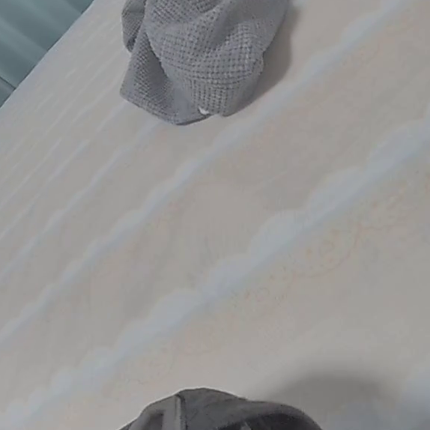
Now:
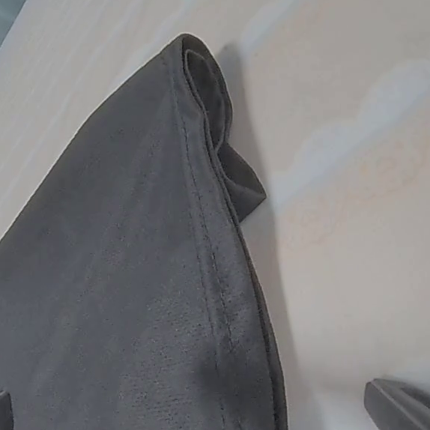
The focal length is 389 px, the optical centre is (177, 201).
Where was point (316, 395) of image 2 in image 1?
out of view
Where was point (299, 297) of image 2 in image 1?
out of view
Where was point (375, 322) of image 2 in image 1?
out of view
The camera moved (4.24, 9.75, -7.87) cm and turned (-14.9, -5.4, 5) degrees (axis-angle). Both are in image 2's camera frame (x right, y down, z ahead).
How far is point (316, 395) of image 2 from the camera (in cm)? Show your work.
Same point in image 1: out of view, so can't triangulate
Depth: about 9.6 cm
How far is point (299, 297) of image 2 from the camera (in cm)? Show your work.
Same point in image 1: out of view, so can't triangulate
Depth: about 11.1 cm
